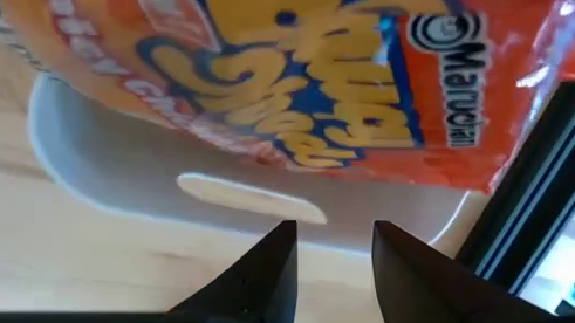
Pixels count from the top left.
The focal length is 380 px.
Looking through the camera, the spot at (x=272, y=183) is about 21.0 centimeters away.
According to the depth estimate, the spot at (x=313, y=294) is 25.5 centimeters from the camera.
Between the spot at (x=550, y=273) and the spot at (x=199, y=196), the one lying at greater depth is the spot at (x=550, y=273).
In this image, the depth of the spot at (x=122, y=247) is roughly 19.4 centimeters.
